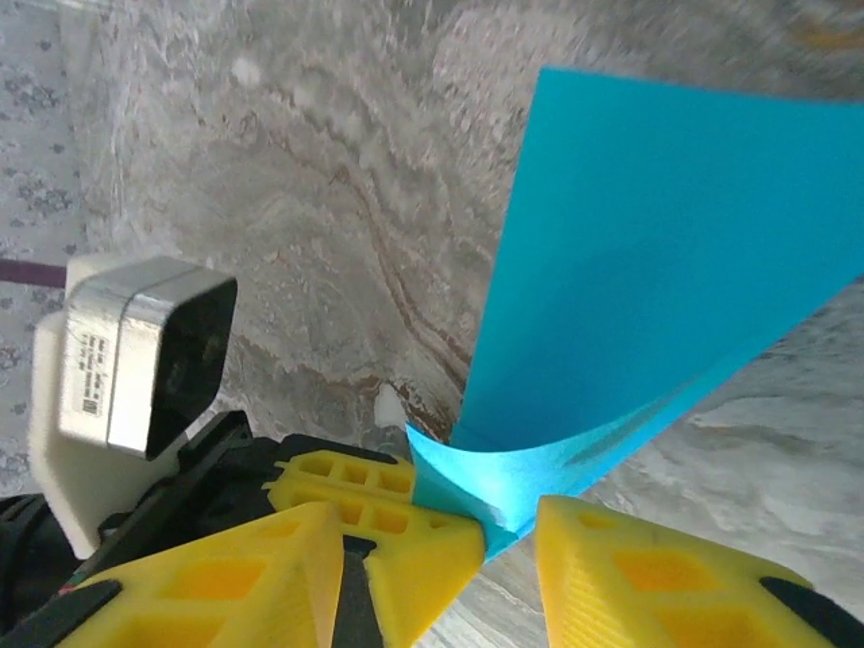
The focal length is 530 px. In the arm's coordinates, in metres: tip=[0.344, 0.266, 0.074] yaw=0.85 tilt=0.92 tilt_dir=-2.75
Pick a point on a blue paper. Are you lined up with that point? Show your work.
Blue paper: at (685, 222)
Going straight down, the gripper lands at: (591, 461)
Error right in the image ≈ 0.019 m
Error up in the image ≈ 0.054 m
Image right, in the arm's axes = (cos(yaw), sin(yaw)) = (cos(0.85), sin(0.85)) = (0.660, 0.751)
Image up, in the arm's axes = (-sin(yaw), cos(yaw)) = (-0.751, 0.660)
Move = error right × image right + error up × image up = 0.019 × (0.660, 0.751) + 0.054 × (-0.751, 0.660) = (-0.028, 0.050) m
Goal = tip + move = (0.344, 0.266) + (-0.028, 0.050) = (0.316, 0.316) m
Distance to move = √((-0.028)² + 0.050²) = 0.057 m
Lined up (within 0.02 m)? 0.057 ≥ 0.02, so no
